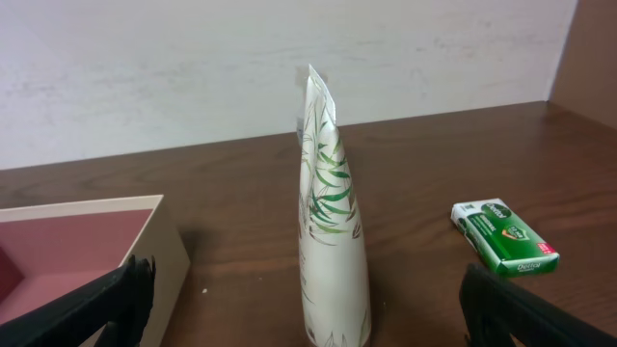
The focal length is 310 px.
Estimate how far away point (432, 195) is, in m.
0.399
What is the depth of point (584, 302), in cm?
25.6
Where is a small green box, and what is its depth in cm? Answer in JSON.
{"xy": [515, 252], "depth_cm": 27.4}
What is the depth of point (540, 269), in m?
0.273
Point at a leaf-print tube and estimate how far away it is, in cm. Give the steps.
Position in the image: (333, 264)
Endpoints: (299, 209), (357, 204)
Apparent span = √((357 - 299)² + (209 - 204)²) = 58 px
Actual span ≈ 3.2 cm
Depth = focal length × actual span / apparent span = 310 × 3.2 / 58 = 17.1 cm
